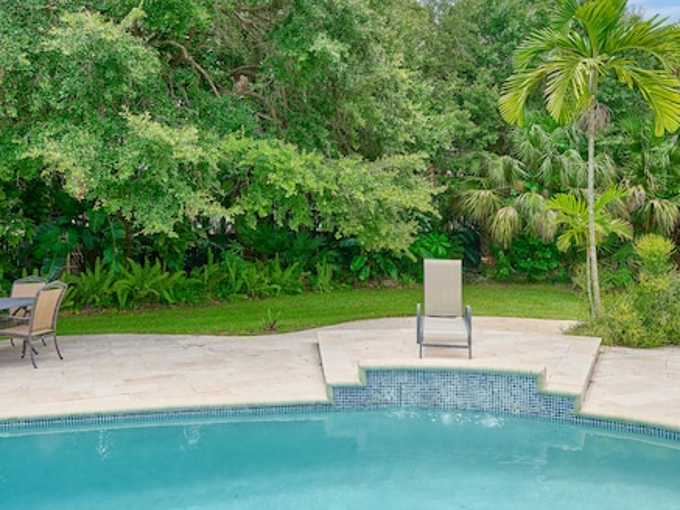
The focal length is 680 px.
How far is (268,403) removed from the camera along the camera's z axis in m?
7.18

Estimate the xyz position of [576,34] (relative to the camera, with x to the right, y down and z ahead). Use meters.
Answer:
(3.27, -3.04, 9.26)

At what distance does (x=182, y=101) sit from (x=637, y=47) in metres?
6.44

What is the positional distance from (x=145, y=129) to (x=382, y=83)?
4.16m

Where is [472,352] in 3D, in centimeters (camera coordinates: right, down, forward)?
(171, 125, 882)

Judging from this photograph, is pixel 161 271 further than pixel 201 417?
Yes

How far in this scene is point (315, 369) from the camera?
8.48 meters

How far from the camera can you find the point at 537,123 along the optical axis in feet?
50.0

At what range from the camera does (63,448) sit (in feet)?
21.4

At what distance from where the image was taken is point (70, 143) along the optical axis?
7.47m

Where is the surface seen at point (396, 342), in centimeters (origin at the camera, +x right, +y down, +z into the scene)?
(78, 121, 947)

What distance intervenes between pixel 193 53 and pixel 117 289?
482 centimetres

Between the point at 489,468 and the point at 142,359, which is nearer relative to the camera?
the point at 489,468

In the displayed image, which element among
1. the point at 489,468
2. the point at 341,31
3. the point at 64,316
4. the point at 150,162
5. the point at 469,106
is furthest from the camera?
the point at 469,106

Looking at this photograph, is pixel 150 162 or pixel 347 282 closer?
pixel 150 162

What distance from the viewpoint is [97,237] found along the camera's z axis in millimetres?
14052

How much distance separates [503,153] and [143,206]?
11.1 meters

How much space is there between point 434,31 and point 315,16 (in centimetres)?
811

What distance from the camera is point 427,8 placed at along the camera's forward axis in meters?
17.0

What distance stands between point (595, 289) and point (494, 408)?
341 cm

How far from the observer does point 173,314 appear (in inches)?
499

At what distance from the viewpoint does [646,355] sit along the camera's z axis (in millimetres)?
8949

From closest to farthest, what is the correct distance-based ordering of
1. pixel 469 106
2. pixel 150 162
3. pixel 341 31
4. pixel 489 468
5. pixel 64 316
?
pixel 489 468 < pixel 150 162 < pixel 341 31 < pixel 64 316 < pixel 469 106
